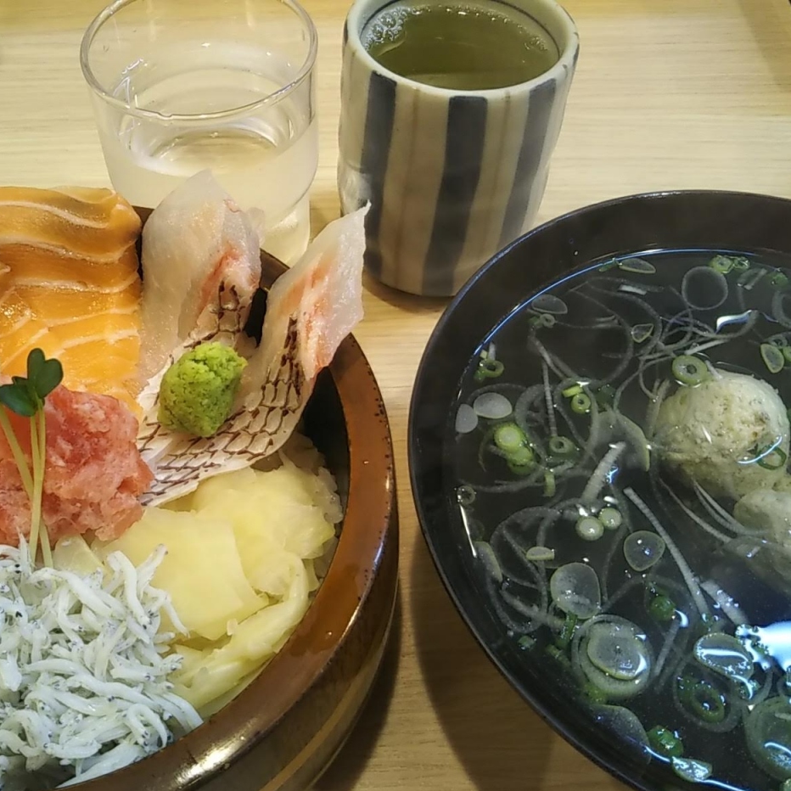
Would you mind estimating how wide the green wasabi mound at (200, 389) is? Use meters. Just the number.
0.023
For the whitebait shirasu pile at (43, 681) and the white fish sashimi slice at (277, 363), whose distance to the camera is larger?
white fish sashimi slice
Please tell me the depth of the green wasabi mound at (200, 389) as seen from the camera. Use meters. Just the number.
0.284
